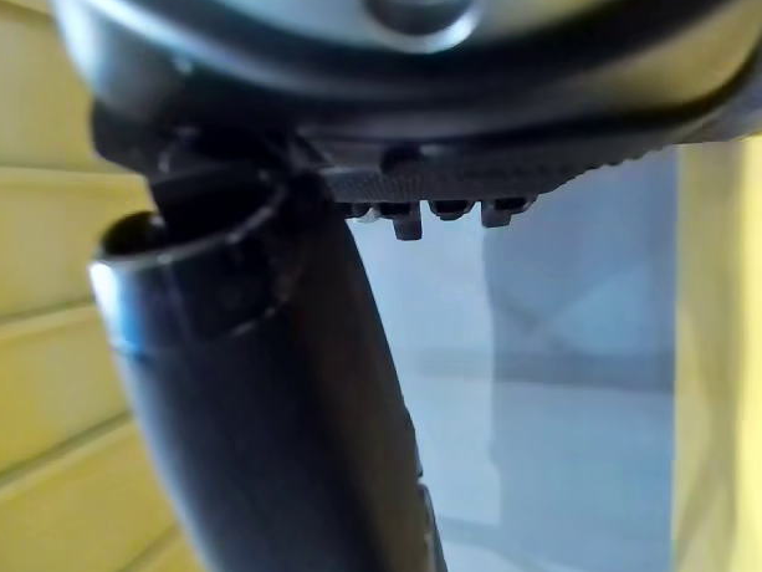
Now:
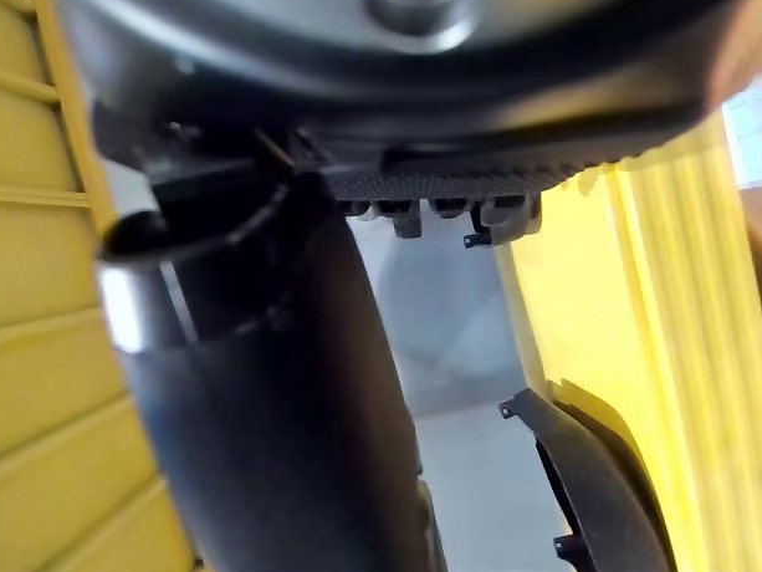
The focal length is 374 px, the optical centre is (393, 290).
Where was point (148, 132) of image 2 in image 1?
on the gripper
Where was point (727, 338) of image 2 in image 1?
out of view
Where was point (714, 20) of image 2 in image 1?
on the gripper
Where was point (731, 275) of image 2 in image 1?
out of view
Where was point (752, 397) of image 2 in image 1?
out of view
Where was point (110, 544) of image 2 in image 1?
hidden
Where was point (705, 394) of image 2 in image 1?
out of view
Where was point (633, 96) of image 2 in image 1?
on the gripper
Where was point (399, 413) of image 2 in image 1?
on the gripper
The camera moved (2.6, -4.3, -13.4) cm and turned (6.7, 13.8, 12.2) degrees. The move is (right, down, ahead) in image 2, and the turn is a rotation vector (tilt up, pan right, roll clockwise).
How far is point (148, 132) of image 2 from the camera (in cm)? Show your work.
Same point in image 1: it moves with the camera, so can't triangulate
Depth by eye ≈ 6.3 cm
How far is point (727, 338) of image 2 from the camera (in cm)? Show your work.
Same point in image 1: out of view, so can't triangulate
Depth by eye ≈ 14.2 cm
